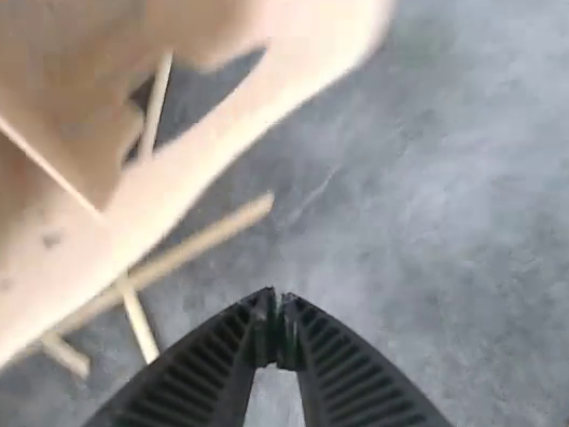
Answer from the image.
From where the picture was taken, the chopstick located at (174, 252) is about 9 inches away.
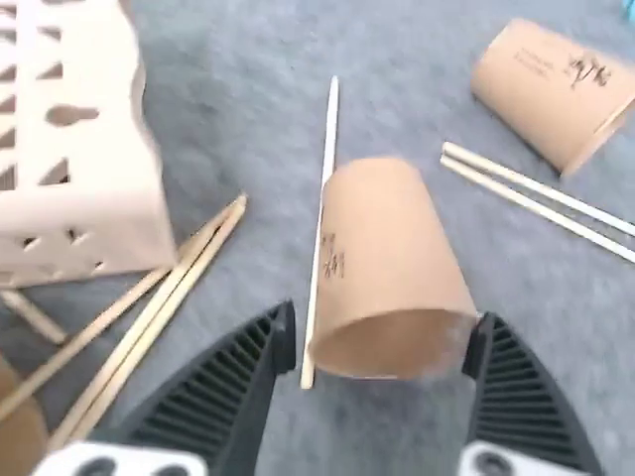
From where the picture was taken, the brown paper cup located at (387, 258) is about 7 inches away.
